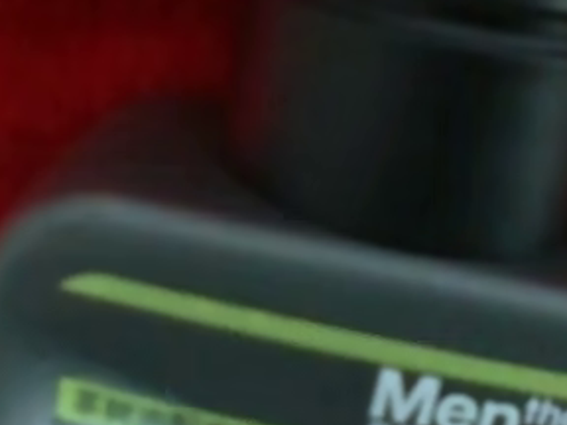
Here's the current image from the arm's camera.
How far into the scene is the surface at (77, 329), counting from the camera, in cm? around 9.2 cm
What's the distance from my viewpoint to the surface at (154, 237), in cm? around 8.9 cm
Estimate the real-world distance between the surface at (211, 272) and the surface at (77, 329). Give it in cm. around 1.2 cm
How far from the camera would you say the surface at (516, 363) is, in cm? around 8.9 cm
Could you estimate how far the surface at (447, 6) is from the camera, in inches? around 3.4 in
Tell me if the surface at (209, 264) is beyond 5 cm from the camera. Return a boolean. true
